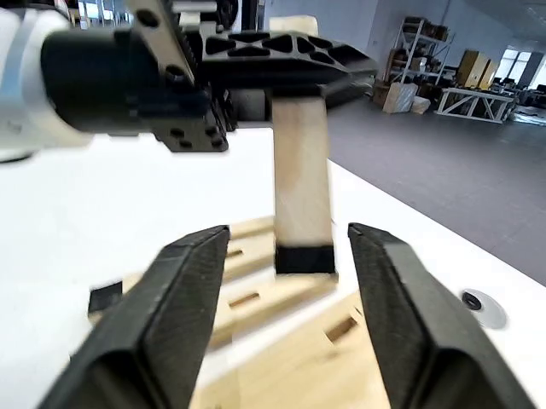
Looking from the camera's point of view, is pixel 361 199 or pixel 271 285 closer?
pixel 271 285

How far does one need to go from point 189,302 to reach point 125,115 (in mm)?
99

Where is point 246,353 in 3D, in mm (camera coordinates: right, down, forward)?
(-34, 124, 236)

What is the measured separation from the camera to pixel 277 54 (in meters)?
0.116

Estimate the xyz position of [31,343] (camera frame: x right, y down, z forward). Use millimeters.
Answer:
(-214, 107, 218)

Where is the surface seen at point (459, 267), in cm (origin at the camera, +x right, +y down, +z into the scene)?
(25.1, 7.1, 37.3)

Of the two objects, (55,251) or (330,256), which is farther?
(55,251)

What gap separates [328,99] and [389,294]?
10.4 centimetres

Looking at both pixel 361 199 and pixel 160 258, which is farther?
pixel 361 199

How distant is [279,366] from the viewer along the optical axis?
20.4cm

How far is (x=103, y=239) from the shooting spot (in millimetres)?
333

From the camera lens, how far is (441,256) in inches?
15.23

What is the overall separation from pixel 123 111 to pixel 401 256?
13.0cm

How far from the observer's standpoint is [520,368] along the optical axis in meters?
0.253

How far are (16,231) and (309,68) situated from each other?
1.356 feet

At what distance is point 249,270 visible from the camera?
32.0 centimetres

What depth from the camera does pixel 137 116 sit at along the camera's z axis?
11.7cm

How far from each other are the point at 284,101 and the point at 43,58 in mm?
107

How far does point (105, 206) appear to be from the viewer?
39.1 centimetres

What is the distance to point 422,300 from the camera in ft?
0.189

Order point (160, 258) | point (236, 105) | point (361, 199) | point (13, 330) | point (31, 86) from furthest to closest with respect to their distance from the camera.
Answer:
1. point (361, 199)
2. point (13, 330)
3. point (236, 105)
4. point (31, 86)
5. point (160, 258)

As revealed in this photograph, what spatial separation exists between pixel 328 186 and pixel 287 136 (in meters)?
0.031

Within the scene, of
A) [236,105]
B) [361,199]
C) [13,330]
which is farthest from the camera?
[361,199]
